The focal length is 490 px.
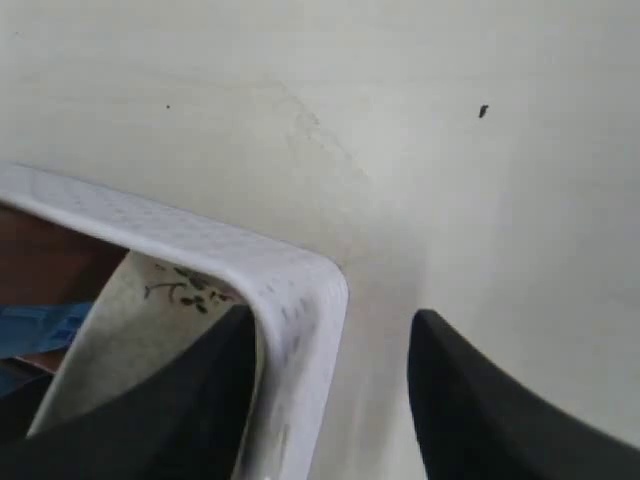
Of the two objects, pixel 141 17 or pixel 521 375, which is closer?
pixel 521 375

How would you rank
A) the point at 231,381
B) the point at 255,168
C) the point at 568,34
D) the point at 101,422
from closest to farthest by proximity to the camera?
the point at 101,422, the point at 231,381, the point at 568,34, the point at 255,168

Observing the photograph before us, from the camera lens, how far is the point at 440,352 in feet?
0.312

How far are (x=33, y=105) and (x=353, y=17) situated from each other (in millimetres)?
161

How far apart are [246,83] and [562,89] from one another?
0.118 meters

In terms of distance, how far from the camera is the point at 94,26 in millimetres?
228

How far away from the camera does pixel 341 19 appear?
0.623 feet

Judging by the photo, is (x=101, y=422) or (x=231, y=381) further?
(x=231, y=381)

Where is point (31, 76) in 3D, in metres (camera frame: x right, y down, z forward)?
(-0.139, -0.069, 0.240)

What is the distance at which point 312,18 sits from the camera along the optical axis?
194mm

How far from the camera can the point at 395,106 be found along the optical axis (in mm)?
184

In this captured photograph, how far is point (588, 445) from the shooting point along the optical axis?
0.211 feet

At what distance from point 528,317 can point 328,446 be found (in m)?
0.090

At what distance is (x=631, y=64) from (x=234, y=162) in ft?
0.475

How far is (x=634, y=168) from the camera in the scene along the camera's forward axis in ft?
0.520

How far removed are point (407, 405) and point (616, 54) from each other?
0.139 metres

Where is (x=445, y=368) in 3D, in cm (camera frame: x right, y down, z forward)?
(2.3, 2.7, 9.1)

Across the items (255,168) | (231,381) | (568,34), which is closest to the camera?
(231,381)

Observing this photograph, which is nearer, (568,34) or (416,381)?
(416,381)

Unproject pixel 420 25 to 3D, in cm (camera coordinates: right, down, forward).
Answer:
(3.7, -7.1, 18.0)

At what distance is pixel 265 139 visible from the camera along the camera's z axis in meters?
0.201

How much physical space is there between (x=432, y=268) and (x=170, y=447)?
133 mm

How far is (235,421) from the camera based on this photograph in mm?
100
